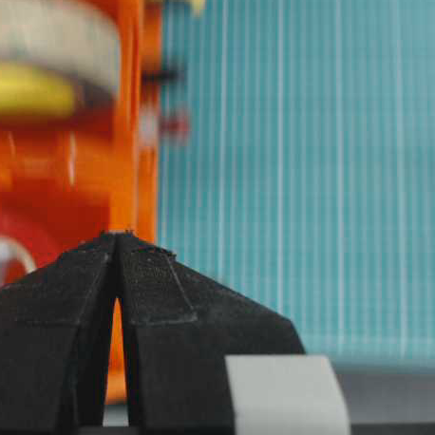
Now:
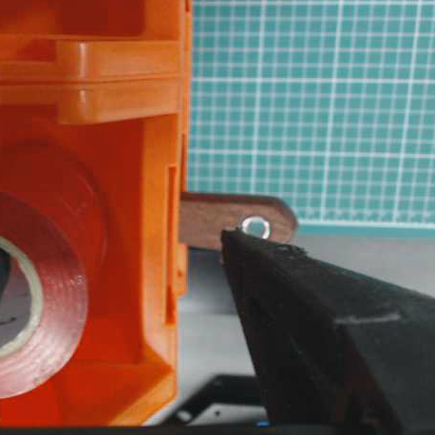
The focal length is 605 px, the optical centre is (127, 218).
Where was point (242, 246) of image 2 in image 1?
on the gripper
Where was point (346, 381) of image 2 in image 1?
on the gripper
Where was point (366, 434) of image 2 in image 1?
on the gripper
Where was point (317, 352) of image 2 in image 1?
on the gripper
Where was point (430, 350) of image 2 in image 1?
on the gripper
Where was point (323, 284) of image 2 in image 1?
on the gripper
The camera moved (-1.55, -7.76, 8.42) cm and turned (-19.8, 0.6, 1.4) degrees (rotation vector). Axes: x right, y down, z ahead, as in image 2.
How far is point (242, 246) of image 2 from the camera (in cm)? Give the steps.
Match in image 1: it moves with the camera, so can't triangulate
Depth by eye ≈ 14.5 cm
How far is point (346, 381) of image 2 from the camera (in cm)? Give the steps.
Match in image 1: it moves with the camera, so can't triangulate
Depth by eye ≈ 9.3 cm
